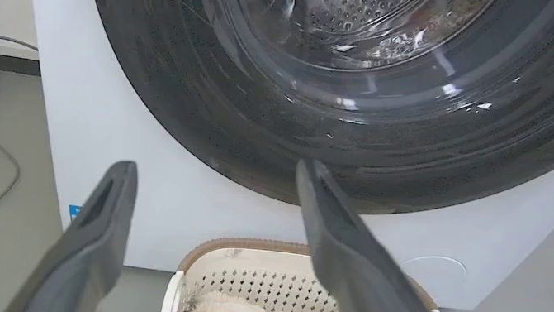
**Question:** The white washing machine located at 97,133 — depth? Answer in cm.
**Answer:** 42.2 centimeters

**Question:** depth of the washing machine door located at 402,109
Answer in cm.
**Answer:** 43.8 centimeters

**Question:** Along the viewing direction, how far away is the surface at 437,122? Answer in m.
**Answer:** 0.425 meters

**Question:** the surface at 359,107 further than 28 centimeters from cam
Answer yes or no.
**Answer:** yes

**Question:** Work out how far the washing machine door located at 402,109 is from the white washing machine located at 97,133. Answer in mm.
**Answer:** 326 millimeters

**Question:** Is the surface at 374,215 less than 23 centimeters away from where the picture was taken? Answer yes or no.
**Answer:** no

